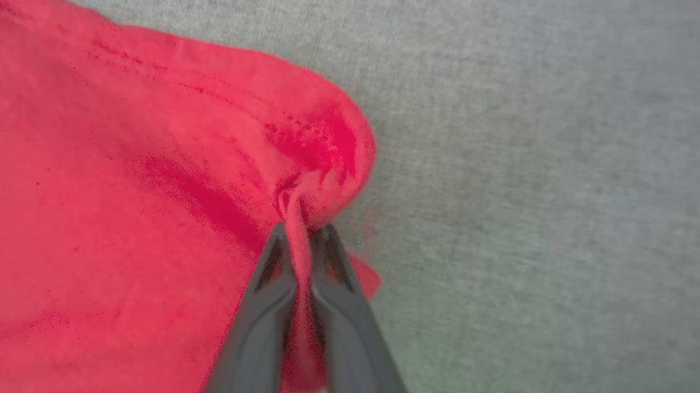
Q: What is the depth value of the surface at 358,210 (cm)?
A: 12.0 centimeters
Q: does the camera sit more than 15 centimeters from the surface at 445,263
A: no
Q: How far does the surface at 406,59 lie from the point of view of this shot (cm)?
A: 12.9 centimeters
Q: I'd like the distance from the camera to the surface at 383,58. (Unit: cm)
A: 12.9 centimeters
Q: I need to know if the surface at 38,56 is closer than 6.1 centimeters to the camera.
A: no
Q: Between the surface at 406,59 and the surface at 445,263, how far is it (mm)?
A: 65 millimeters
